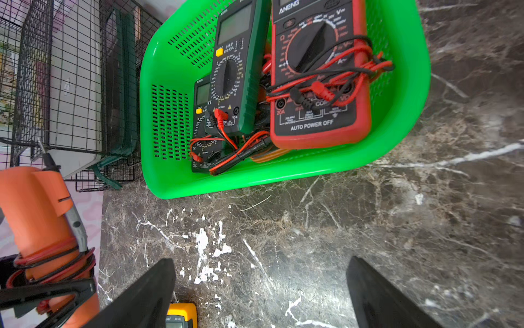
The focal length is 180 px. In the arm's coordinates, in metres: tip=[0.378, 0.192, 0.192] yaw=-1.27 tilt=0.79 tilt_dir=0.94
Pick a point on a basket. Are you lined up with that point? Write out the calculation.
Basket: at (179, 52)
Spot straight below the gripper: (329, 222)
Gap right in the image ≈ -0.234 m
Gap up in the image ≈ 0.272 m
Image right, in the arm's axes = (cos(yaw), sin(yaw)) = (cos(-1.27), sin(-1.27)) = (0.296, -0.955)
Image up, in the arm's axes = (-sin(yaw), cos(yaw)) = (0.955, 0.296)
Move = gap right · image right + gap up · image up = -0.234 · (0.296, -0.955) + 0.272 · (0.955, 0.296) = (0.190, 0.304) m
Target = tip + move = (0.378, 0.192) + (0.190, 0.304) = (0.568, 0.496) m
Distance to move = √(0.190² + 0.304²) = 0.358 m
Lined up (within 0.02 m)? 0.358 ≥ 0.02, so no
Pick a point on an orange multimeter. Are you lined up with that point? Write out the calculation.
Orange multimeter: at (182, 316)
Spot straight below the gripper: (329, 222)
Gap right in the image ≈ -0.257 m
Gap up in the image ≈ -0.171 m
Image right, in the arm's axes = (cos(yaw), sin(yaw)) = (cos(-1.27), sin(-1.27)) = (0.296, -0.955)
Image up, in the arm's axes = (-sin(yaw), cos(yaw)) = (0.955, 0.296)
Move = gap right · image right + gap up · image up = -0.257 · (0.296, -0.955) + (-0.171) · (0.955, 0.296) = (-0.239, 0.195) m
Target = tip + move = (0.378, 0.192) + (-0.239, 0.195) = (0.139, 0.387) m
Distance to move = √((-0.239)² + 0.195²) = 0.308 m
Lined up (within 0.02 m)? 0.308 ≥ 0.02, so no
